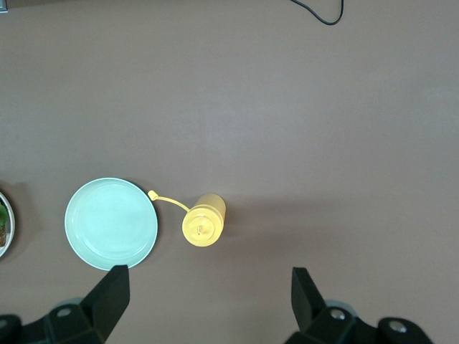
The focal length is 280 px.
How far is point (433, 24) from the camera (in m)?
0.55
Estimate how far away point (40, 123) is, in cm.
59.5
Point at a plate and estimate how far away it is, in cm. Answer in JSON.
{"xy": [110, 215], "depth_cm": 59.4}
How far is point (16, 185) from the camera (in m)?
0.61
